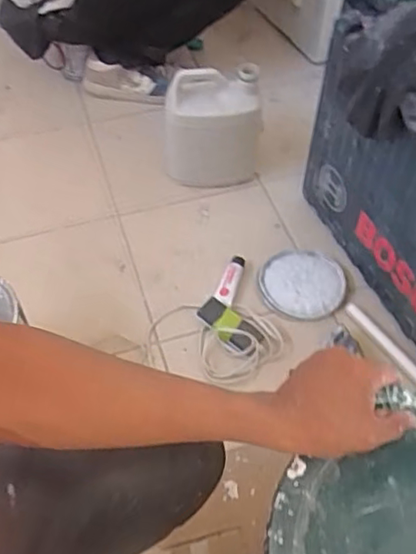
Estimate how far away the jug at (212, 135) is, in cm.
116.3
